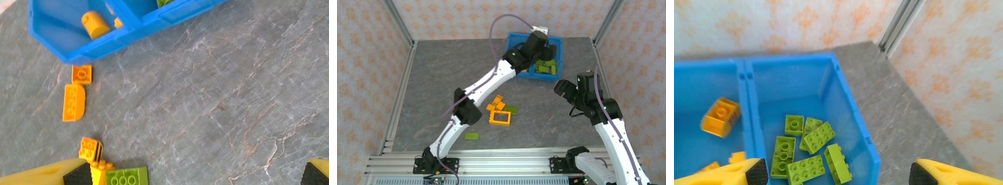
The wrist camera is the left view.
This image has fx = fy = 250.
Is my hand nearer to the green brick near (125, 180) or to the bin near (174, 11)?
bin
